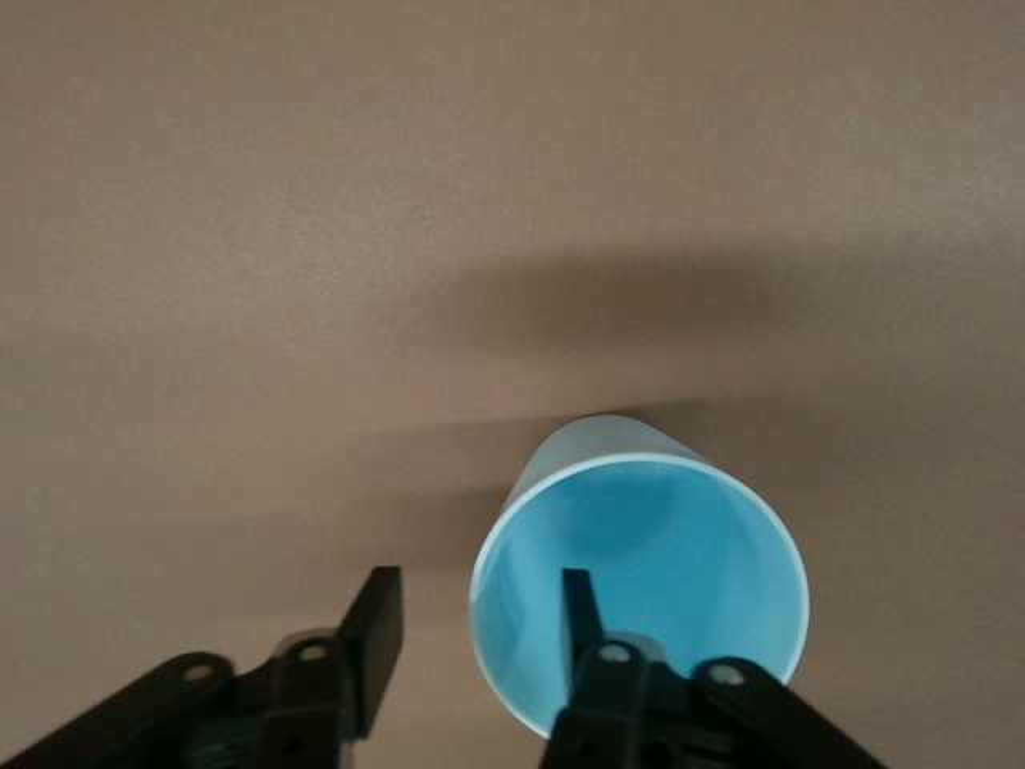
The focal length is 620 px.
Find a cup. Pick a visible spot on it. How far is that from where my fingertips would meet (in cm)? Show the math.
Where the fingertips would meet: at (478, 626), depth ≈ 16.4 cm
Cup: at (695, 567), depth ≈ 19.3 cm
Forward = object depth - fingertip depth = 19.3 - 16.4 = 2.9 cm
Right of the fingertips ≈ 6.6 cm
Down from the fingertips ≈ -0.7 cm
Distance = √(forward² + right² + down²) = √(2.9² + 6.6² + (-0.7)²) = 7.2 cm
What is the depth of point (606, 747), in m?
0.09
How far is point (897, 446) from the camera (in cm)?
21.3
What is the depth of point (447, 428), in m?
0.22
